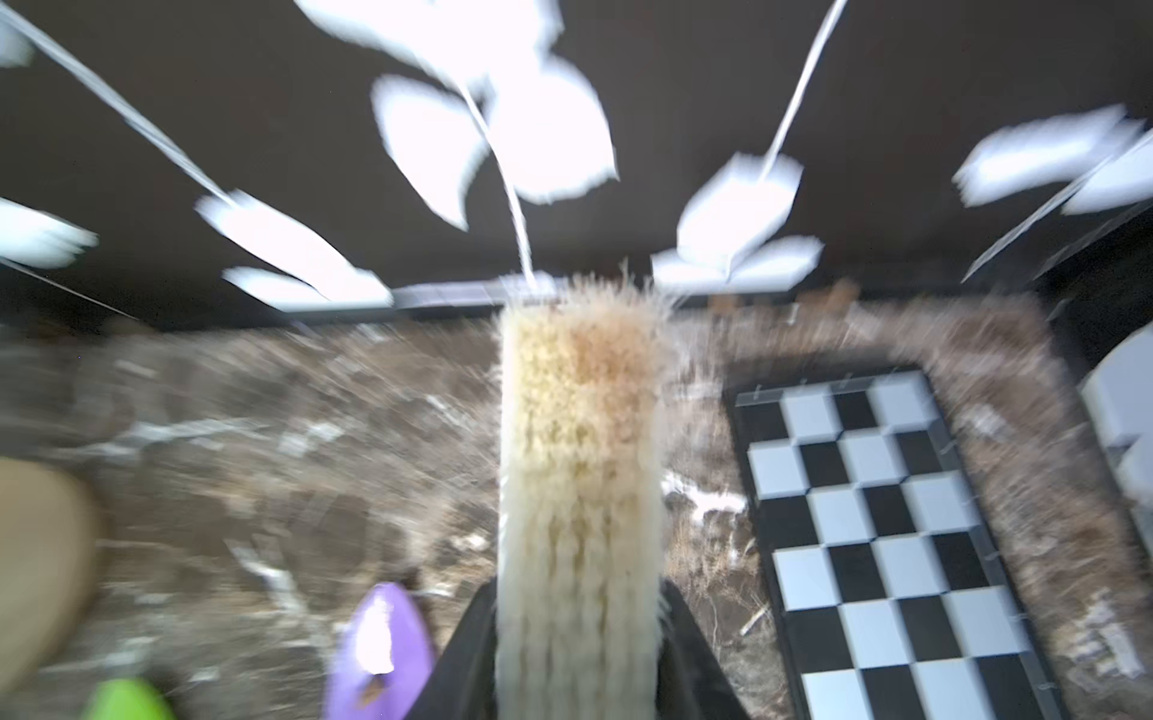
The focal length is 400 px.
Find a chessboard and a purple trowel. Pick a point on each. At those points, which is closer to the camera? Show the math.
Chessboard: pixel (902, 623), depth ≈ 24.5 cm
Purple trowel: pixel (382, 666), depth ≈ 27.8 cm
Comparison: 24.5 < 27.8
Answer: chessboard
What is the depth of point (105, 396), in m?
0.373
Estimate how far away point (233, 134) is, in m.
0.242
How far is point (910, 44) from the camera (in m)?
0.197
